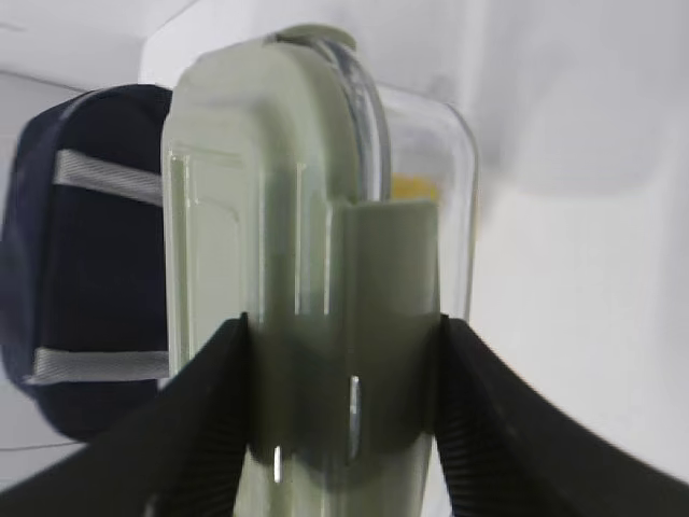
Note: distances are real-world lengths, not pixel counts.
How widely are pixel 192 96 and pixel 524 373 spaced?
0.232 m

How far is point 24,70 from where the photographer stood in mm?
1085

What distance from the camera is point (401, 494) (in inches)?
4.03

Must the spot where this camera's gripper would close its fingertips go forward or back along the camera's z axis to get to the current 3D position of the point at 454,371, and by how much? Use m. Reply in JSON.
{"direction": "back", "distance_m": 0.024}

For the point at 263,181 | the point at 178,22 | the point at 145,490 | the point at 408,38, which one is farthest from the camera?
the point at 178,22

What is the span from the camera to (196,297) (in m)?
0.149

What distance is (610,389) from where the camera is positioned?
0.254 meters

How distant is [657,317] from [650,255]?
0.028m

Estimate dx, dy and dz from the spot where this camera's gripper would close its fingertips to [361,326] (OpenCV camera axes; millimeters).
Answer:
(4, -10, -28)

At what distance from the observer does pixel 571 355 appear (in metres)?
0.270

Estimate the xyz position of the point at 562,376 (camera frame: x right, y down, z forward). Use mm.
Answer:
(111, 71, 273)

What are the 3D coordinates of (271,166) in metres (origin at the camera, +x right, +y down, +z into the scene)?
(-0.014, -0.014, 0.099)

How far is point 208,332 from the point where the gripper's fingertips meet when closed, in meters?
0.042

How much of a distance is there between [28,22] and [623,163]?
921 millimetres

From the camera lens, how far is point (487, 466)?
79 millimetres

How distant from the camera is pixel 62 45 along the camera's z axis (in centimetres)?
92.8

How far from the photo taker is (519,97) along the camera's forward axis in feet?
0.998

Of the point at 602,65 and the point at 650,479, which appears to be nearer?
the point at 650,479

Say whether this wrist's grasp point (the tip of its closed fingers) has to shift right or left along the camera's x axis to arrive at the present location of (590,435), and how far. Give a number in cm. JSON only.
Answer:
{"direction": "right", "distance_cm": 3.5}

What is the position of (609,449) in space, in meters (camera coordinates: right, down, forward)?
(0.034, 0.028, 0.070)

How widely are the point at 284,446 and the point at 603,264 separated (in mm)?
211

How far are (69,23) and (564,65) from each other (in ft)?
2.677

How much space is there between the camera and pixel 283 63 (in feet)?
0.332

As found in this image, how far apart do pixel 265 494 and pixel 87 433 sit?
0.792 feet

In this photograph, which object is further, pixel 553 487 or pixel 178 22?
pixel 178 22

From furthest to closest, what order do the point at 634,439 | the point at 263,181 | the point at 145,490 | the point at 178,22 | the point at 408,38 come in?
the point at 178,22 > the point at 408,38 > the point at 634,439 > the point at 263,181 > the point at 145,490
